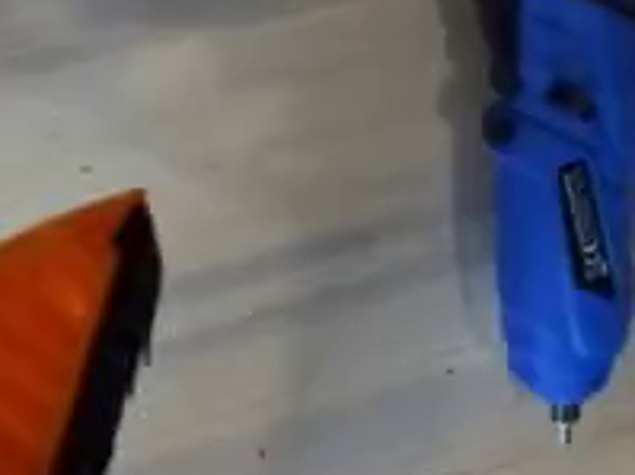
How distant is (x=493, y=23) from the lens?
352mm

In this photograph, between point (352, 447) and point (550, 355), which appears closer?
point (550, 355)

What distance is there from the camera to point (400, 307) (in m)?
0.404

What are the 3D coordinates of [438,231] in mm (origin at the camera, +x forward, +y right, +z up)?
(396, 42, 2)

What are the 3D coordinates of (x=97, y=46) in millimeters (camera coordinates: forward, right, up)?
(352, -65, 57)

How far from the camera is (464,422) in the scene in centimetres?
42.7

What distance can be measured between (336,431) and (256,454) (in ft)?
0.096

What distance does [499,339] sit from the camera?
1.368ft

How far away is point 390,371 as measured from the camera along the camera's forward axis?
0.413 meters

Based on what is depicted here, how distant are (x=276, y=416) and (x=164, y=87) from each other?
124mm

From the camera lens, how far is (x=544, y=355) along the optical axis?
380 millimetres

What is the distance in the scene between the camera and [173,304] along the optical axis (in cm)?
38.8

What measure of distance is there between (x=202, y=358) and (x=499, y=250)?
0.349ft

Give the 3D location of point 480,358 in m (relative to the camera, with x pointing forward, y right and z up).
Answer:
(0.418, 0.059, -0.044)

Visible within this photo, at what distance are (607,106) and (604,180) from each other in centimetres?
2.3

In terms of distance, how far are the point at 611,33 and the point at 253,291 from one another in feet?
0.470

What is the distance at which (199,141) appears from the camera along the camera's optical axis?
36.9cm

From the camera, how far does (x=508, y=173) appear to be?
1.181ft

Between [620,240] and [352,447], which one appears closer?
[620,240]

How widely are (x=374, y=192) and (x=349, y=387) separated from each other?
0.073 m
